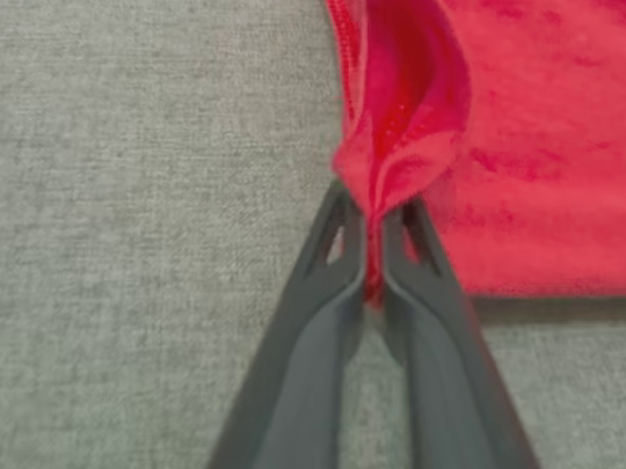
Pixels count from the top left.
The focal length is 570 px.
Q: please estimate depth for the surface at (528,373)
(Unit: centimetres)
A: 11.3
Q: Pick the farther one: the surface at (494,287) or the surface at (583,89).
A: surface at (583,89)
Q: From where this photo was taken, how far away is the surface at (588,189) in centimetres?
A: 13.0
